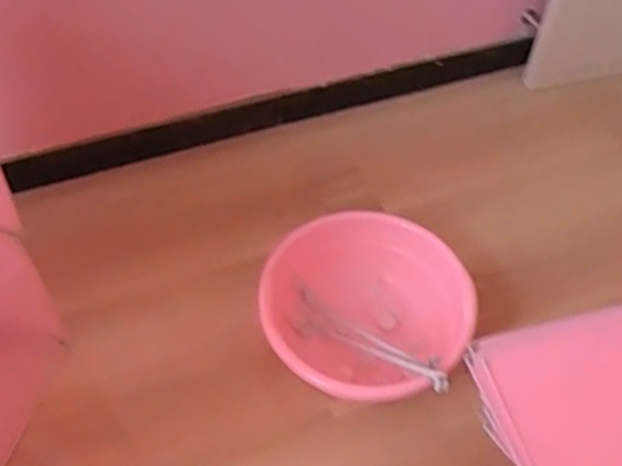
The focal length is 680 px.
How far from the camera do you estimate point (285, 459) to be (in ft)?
4.129

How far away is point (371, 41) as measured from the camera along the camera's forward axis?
5.980 ft

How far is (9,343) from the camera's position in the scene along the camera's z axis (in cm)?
149.6

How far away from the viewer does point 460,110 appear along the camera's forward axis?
6.195 feet

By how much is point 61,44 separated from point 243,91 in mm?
543

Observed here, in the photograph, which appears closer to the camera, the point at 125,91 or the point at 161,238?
the point at 125,91

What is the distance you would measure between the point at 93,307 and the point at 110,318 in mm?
42

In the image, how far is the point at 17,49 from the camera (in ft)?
3.732

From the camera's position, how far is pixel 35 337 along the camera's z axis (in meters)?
1.504

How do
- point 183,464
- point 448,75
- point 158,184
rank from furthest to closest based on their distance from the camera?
point 448,75
point 158,184
point 183,464

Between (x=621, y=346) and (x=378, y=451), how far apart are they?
478 millimetres

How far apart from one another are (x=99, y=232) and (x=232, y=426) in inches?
23.06

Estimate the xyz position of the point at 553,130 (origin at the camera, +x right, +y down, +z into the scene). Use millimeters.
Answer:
(678, -289, 1897)

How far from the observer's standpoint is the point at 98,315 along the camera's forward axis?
1.458 meters

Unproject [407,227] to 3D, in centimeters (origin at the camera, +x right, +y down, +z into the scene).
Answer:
(19.6, -1.1, 137.3)

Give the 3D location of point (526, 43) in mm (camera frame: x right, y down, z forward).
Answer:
(601, -530, 1894)

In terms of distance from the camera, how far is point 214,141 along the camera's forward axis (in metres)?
1.714

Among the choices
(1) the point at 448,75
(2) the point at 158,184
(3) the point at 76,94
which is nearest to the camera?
(3) the point at 76,94

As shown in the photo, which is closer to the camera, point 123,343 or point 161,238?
point 123,343

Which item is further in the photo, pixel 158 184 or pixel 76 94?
pixel 158 184

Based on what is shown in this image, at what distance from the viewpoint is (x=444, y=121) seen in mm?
1862

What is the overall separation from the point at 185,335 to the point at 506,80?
1.159m

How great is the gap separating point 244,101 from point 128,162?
1.063 ft
